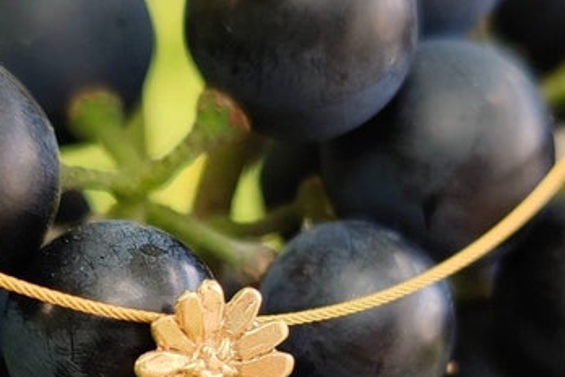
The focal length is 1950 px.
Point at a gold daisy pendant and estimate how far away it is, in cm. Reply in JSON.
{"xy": [211, 366], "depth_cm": 11.2}
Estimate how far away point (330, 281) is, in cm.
12.3
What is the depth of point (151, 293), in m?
0.114
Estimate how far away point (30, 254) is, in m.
0.118
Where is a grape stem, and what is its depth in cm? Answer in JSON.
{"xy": [130, 156], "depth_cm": 13.4}
